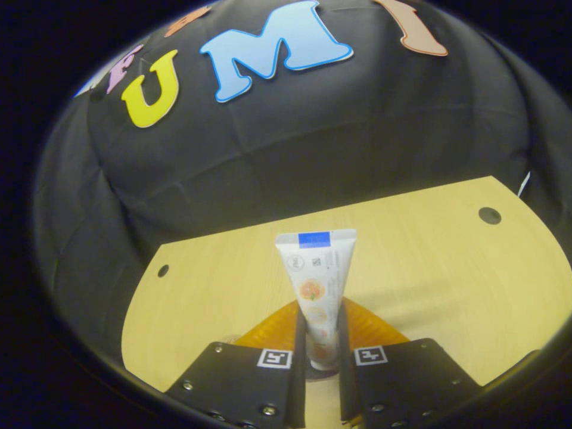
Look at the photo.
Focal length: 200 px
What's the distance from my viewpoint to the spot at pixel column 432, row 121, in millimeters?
Depth: 319 millimeters.
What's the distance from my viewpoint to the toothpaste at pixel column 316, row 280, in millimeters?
Depth: 96 millimeters.
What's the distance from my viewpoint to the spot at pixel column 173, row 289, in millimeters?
Depth: 357 millimeters.
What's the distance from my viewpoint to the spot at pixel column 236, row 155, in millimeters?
Depth: 476 millimeters.
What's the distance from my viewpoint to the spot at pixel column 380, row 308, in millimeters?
Depth: 199 millimeters.
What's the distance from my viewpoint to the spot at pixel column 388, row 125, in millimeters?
Depth: 357 millimeters.
